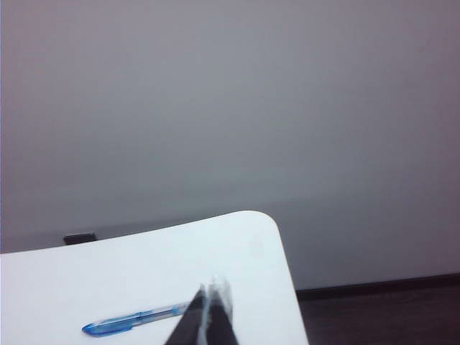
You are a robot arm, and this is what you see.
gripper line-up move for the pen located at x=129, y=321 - 11.5 cm left, then 26.4 cm down
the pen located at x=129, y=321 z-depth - 37.9 cm
